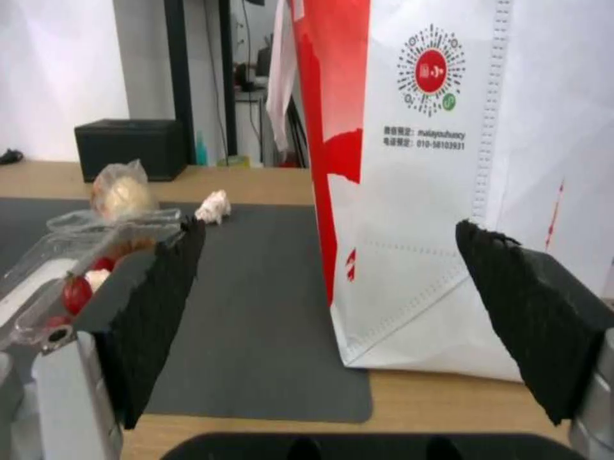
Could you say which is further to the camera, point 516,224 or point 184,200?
point 184,200

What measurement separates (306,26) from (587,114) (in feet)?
0.70

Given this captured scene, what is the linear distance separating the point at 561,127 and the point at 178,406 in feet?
1.07

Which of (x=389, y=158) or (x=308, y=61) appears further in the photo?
(x=308, y=61)

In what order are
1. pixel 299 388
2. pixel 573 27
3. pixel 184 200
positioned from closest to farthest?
pixel 573 27 → pixel 299 388 → pixel 184 200

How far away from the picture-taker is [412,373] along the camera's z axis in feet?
0.95

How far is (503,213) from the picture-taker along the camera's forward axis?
0.23 m

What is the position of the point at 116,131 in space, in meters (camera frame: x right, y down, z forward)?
(-0.426, -0.165, 0.688)

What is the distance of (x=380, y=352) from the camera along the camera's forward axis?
27.8 centimetres

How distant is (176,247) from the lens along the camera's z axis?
0.10m

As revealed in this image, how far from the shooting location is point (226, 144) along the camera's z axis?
1.51 meters

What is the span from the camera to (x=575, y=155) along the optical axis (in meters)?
0.22

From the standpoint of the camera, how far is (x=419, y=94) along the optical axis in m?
0.22

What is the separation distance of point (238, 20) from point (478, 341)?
2.49 m

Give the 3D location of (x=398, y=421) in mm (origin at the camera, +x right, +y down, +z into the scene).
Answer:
(73, 116, 251)

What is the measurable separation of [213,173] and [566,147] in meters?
0.72

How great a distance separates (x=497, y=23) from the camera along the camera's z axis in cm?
20.3

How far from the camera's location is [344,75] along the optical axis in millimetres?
235

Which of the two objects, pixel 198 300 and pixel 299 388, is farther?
pixel 198 300

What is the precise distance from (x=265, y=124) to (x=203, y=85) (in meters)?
0.89

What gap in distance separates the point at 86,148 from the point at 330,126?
679mm

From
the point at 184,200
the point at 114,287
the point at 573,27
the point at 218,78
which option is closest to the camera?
the point at 114,287

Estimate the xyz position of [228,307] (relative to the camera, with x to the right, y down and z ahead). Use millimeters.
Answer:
(-92, 67, 358)
